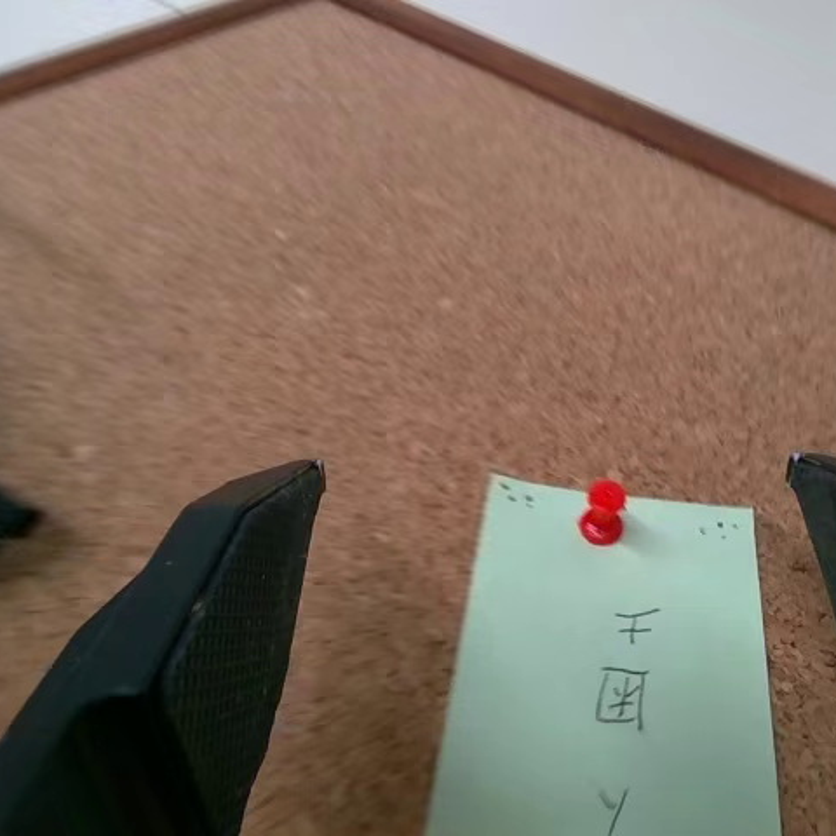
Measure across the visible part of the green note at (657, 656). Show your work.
Physical size: about 5.1 cm
Edge pixels: (458, 656), (765, 656)
Apparent size = 765 - 458 = 307 px
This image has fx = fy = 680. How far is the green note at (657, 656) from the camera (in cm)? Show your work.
Distance = focal length * physical size / apparent size = 680 * 5.1 / 307 = 11.3 cm
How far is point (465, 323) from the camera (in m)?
0.161
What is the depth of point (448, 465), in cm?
13.6
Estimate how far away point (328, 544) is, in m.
0.125
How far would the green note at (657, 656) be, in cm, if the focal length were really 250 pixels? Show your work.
Distance = focal length * physical size / apparent size = 250 * 5.1 / 307 = 4.2 cm
